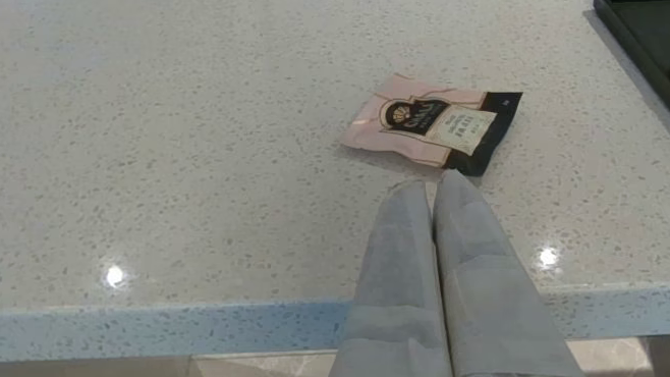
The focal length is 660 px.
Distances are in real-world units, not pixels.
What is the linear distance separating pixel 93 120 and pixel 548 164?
28.2cm

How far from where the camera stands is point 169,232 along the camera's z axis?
348 millimetres

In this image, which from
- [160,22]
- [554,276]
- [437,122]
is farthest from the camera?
[160,22]

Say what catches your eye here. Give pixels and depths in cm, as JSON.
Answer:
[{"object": "sachet", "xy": [430, 122], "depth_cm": 40.2}]

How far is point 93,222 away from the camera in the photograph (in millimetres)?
357

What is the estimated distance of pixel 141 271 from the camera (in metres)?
0.33

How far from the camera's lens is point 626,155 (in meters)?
0.38

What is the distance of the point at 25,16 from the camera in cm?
55.0

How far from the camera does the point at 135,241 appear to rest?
1.128 feet

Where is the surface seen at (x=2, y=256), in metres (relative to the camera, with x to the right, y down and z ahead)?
(-0.168, 0.035, 0.341)

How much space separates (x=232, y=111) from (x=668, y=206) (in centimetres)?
26.5

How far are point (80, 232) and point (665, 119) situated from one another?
0.35 metres

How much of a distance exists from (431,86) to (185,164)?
168 mm

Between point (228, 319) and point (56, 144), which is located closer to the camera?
point (228, 319)

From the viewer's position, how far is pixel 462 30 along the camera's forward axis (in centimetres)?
51.0

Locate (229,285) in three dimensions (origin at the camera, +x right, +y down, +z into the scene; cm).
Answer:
(-5.0, 4.7, 31.7)

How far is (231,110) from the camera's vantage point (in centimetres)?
43.3

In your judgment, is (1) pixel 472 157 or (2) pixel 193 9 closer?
(1) pixel 472 157
